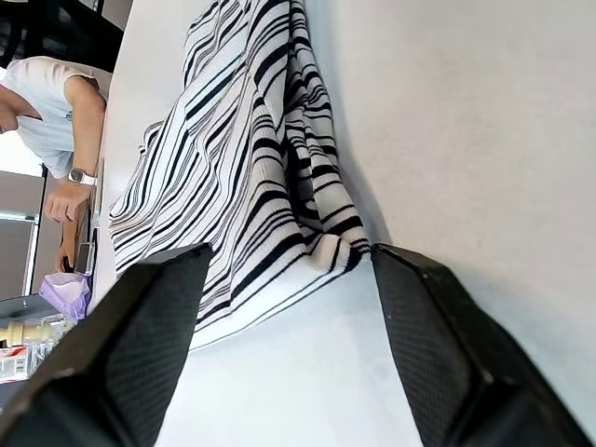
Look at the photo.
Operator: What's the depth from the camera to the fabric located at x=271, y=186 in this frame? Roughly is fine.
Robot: 11 cm
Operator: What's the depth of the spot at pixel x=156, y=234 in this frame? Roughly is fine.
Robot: 26 cm
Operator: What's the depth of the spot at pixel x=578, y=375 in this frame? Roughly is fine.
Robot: 7 cm
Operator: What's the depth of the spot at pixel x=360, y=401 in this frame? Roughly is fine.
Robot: 10 cm
